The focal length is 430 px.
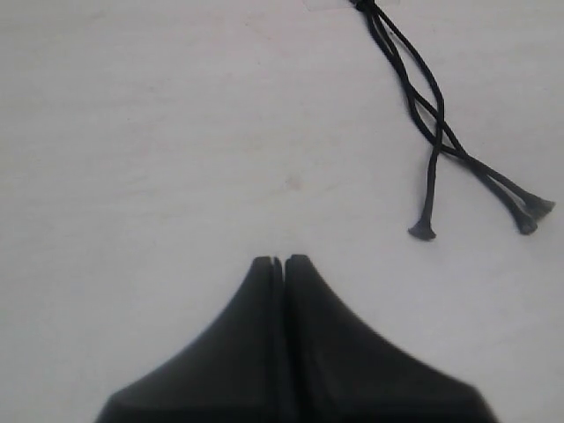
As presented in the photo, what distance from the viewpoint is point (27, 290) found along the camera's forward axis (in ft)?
1.04

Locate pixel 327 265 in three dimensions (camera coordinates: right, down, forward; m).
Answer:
(0.040, 0.062, 0.365)

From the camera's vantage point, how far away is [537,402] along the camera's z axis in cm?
32.8

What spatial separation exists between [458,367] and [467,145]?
23.5 centimetres

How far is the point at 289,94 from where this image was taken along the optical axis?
471mm

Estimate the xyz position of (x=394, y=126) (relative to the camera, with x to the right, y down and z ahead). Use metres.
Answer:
(0.122, -0.070, 0.467)

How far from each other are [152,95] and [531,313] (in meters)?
0.40

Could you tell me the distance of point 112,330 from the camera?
31.2 cm

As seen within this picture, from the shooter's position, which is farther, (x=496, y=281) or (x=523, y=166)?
(x=523, y=166)

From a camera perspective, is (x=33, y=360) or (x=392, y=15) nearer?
(x=33, y=360)

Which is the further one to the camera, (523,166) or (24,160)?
(523,166)

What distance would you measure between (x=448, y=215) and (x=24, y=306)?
36.0 cm

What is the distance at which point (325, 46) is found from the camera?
0.53m

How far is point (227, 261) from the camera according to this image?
0.35 m

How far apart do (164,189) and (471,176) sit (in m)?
0.30

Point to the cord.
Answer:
(438,142)

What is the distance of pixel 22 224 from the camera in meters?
0.35

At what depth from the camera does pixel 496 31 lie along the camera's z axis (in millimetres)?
595
